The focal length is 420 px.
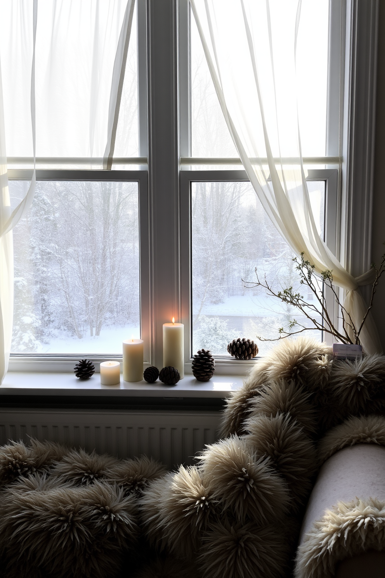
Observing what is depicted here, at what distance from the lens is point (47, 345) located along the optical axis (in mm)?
1807

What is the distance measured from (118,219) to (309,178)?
0.79 m

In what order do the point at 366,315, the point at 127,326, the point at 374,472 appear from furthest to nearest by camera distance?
the point at 127,326, the point at 366,315, the point at 374,472

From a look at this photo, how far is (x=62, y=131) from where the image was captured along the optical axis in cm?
158

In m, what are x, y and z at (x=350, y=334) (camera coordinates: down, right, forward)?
(0.17, 0.59, 1.57)

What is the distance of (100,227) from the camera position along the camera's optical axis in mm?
1738

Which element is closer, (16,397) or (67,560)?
(67,560)

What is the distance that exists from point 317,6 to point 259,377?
141 centimetres

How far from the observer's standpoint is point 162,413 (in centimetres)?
160

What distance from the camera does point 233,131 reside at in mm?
1529

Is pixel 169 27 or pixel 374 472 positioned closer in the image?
pixel 374 472

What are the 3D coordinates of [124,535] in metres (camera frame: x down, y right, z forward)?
(0.63, -0.17, 1.07)

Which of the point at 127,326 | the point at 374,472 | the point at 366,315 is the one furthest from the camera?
the point at 127,326

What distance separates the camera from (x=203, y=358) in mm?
1650

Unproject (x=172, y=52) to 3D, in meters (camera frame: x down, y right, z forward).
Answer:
(-0.91, -0.08, 1.62)

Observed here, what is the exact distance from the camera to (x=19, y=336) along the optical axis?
1805mm

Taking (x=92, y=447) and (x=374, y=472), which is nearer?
(x=374, y=472)

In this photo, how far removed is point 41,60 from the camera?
1.57 metres

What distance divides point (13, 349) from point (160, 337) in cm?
65

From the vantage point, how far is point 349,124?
5.12 feet

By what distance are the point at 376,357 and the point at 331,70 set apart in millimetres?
1127

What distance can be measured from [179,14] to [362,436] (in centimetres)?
163

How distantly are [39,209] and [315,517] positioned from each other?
4.88 feet
